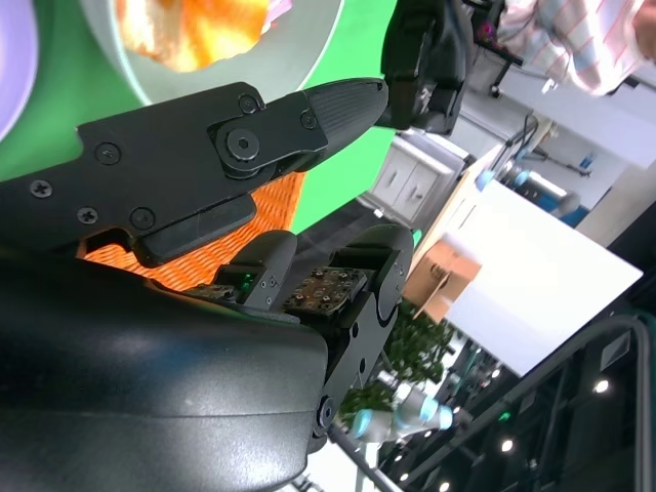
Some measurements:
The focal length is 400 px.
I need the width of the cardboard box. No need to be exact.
About 17 in, judging by the image.
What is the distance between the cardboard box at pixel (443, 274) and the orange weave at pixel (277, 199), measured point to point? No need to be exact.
Somewhere around 79 in.
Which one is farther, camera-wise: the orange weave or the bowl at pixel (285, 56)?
It's the orange weave.
